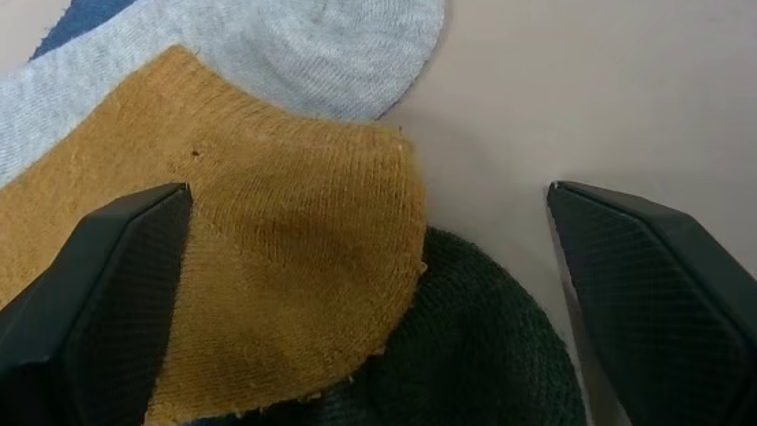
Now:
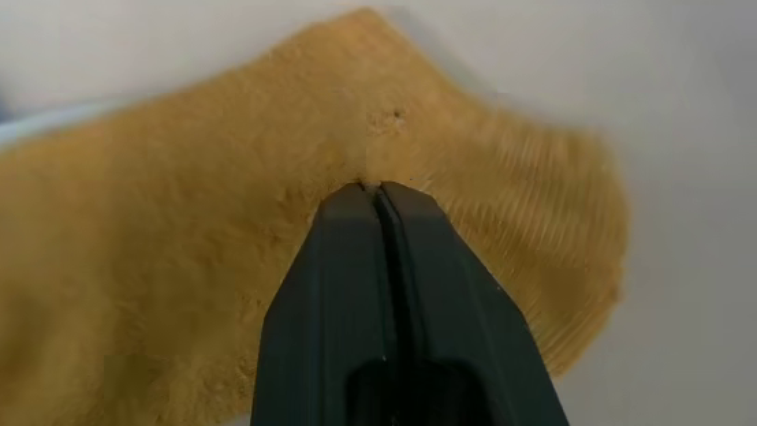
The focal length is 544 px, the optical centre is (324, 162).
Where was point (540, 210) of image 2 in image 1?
moved
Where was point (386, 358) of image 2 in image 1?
on the gripper
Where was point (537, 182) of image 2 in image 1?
moved
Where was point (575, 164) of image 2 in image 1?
moved
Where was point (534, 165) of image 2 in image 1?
moved
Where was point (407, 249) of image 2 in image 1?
on the gripper
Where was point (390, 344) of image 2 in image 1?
on the gripper
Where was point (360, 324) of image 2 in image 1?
on the gripper
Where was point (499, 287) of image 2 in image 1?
on the gripper
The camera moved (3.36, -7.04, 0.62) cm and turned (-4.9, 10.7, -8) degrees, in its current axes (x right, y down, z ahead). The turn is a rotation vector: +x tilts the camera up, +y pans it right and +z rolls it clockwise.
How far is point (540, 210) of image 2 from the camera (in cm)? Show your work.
Same point in image 1: it moved, so can't triangulate
Estimated depth ≈ 9.6 cm
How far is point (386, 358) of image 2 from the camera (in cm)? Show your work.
Same point in image 1: it moves with the camera, so can't triangulate
Estimated depth ≈ 5.8 cm
